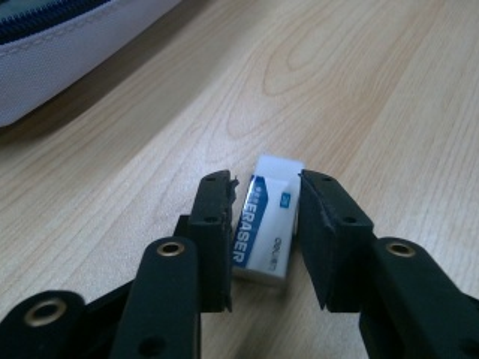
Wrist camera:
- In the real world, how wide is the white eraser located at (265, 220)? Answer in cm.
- 1.5 centimetres.
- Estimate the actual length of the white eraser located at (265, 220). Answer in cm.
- 3.9 centimetres.
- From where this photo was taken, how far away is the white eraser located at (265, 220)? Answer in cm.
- 9.4 centimetres.
